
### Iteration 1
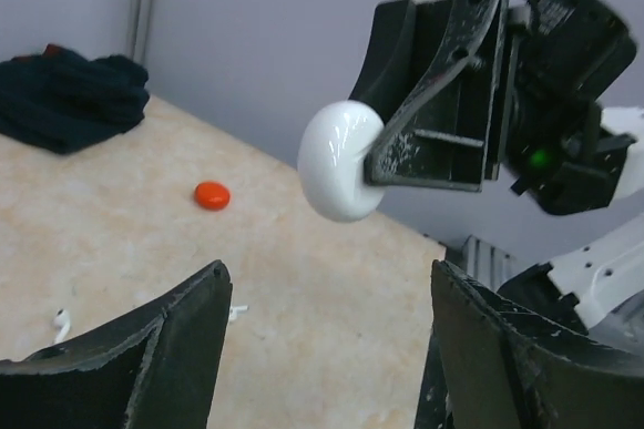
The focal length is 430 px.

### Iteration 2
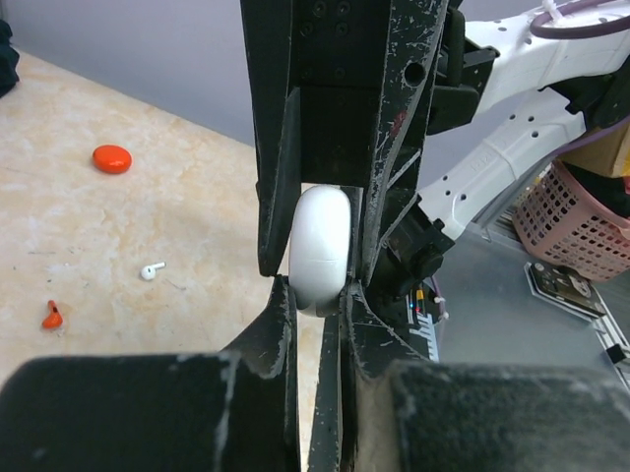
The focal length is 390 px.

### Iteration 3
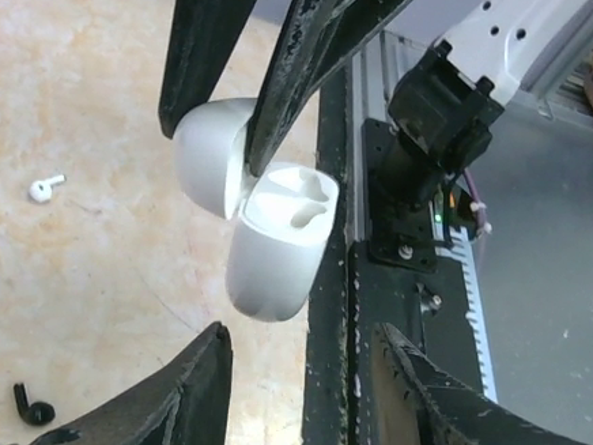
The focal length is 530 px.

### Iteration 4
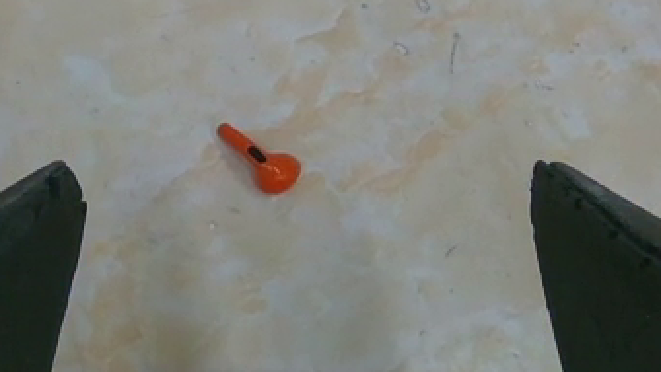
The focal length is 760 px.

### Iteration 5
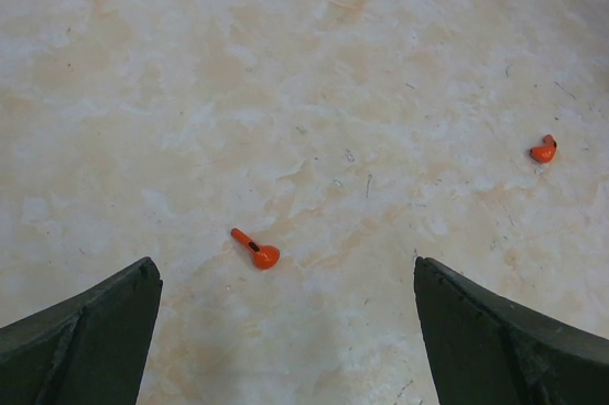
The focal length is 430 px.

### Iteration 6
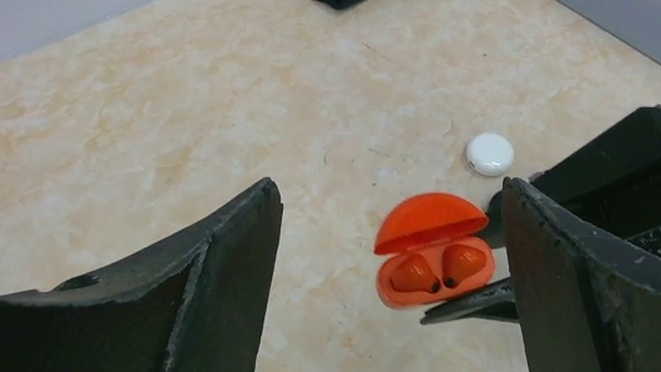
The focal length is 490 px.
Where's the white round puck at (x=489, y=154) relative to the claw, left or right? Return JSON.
{"estimate": "right"}
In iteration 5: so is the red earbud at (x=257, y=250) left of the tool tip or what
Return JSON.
{"estimate": true}
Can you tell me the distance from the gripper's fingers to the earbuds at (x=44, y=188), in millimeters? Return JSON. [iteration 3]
{"estimate_mm": 328}
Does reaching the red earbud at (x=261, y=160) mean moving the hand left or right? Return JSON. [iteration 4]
{"estimate": "left"}
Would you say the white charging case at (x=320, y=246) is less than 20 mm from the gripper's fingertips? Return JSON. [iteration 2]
{"estimate": false}
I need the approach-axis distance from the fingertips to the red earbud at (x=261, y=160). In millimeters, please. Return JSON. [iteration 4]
{"estimate_mm": 63}
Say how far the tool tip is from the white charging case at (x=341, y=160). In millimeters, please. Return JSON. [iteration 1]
{"estimate_mm": 41}
